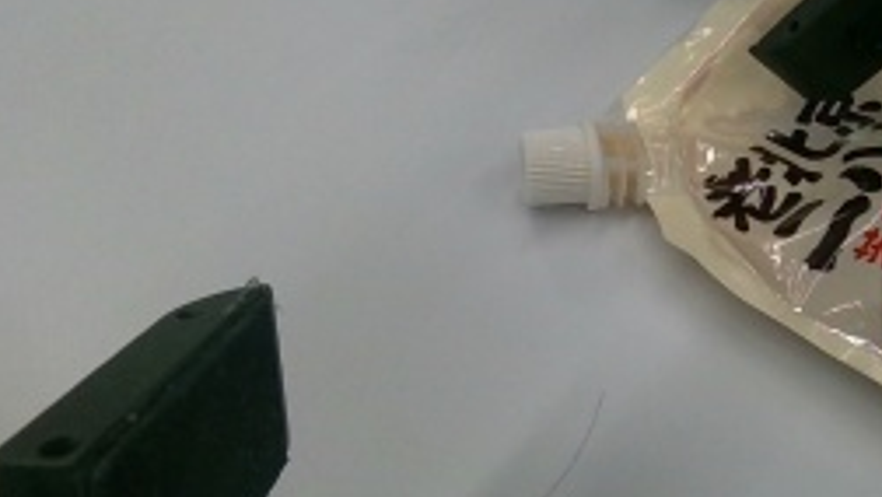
In the real world, how wide is the white cap? Answer in a sentence.
The true width of the white cap is 18 mm.
Give the depth of the white cap relative to the camera. Answer in a sentence.
From the viewpoint of this photo, the white cap is 175 mm away.
